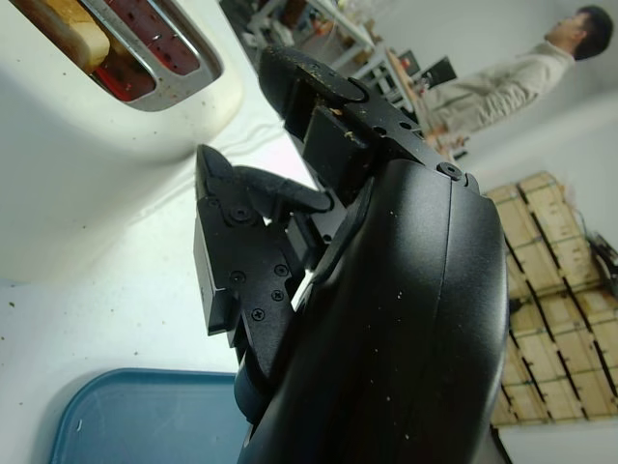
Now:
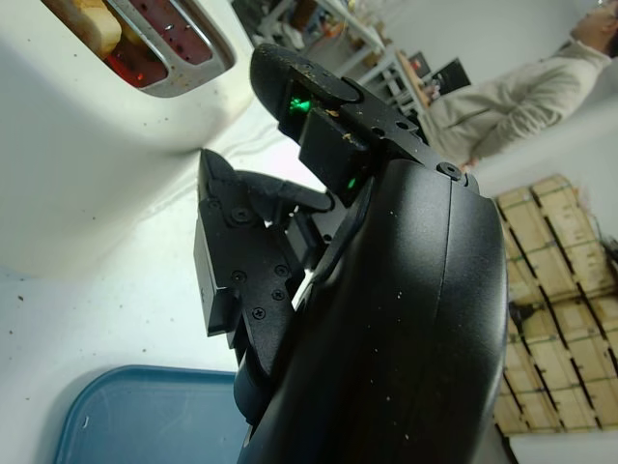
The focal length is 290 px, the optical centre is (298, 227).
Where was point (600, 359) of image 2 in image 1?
[585, 351]
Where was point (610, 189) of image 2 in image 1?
[595, 186]
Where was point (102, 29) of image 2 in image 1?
[91, 44]
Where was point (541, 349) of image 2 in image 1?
[528, 342]
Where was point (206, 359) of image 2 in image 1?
[197, 360]
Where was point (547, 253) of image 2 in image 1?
[533, 249]
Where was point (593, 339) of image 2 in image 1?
[579, 332]
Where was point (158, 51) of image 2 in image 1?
[146, 63]
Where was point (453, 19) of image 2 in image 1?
[442, 18]
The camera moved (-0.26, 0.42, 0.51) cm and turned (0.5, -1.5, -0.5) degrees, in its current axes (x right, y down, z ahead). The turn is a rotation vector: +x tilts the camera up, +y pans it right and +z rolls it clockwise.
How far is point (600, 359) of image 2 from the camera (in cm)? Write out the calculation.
Match in image 1: (585, 351)
Lens distortion: too large to triangulate
Estimated depth ≈ 219.1 cm
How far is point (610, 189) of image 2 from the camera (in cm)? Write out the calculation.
Match in image 1: (595, 186)
Lens distortion: too large to triangulate
Estimated depth ≈ 233.8 cm
